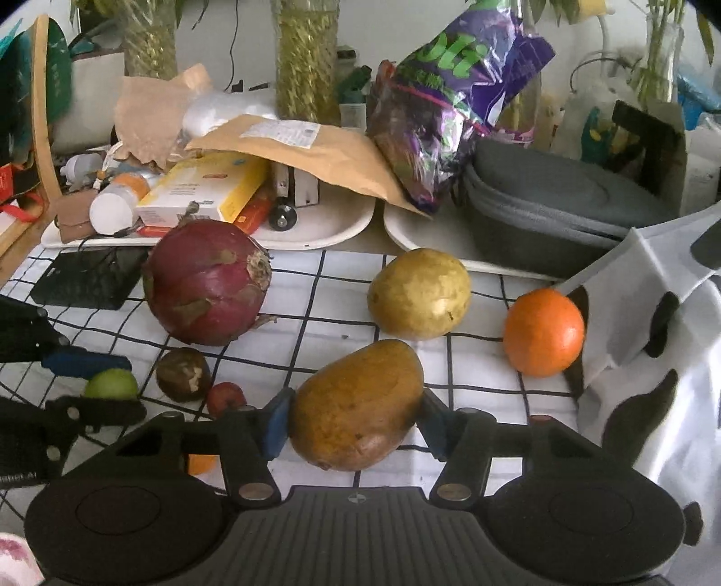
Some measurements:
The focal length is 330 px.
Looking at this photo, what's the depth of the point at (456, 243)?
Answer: ~9.9 inches
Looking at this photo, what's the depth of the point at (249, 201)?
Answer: ~11.9 inches
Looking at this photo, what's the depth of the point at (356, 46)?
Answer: ~24.5 inches
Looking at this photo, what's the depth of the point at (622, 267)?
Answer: ~6.4 inches
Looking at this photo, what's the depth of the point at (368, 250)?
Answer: ~10.3 inches
